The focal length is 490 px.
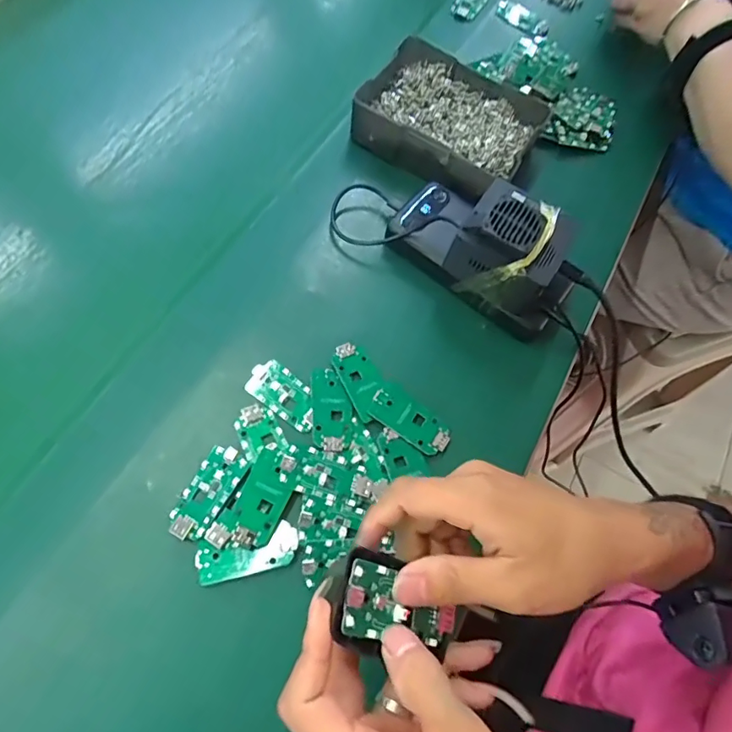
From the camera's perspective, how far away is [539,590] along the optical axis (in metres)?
0.234

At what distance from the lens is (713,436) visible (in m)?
1.143

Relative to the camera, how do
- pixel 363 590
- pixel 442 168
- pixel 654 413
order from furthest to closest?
pixel 654 413 → pixel 442 168 → pixel 363 590

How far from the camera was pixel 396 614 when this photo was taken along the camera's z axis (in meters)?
0.236

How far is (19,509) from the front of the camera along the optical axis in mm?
460

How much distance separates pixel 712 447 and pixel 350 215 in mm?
1121

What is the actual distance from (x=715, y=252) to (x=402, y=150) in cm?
41.4

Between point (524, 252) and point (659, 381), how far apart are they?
21.96 inches

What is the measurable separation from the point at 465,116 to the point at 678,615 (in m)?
0.433

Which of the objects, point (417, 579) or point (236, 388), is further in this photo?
point (236, 388)

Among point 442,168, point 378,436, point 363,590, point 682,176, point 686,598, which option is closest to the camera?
point 363,590

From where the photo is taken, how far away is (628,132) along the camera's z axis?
0.524 metres

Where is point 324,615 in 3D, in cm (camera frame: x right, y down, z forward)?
(-1.9, 11.4, 22.4)

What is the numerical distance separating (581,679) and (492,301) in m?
0.326

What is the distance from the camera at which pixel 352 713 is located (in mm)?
227

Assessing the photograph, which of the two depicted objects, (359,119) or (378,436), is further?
(359,119)

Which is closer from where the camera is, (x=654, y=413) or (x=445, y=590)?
(x=445, y=590)

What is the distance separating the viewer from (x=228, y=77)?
1.670 feet

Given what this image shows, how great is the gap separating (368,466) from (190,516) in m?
0.124

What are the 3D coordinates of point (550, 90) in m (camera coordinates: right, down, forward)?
(0.190, -0.284, 0.505)

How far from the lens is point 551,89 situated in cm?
50.8

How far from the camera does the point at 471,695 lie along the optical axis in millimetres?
242

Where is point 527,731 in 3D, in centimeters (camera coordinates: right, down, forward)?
(12.6, 28.6, 38.3)
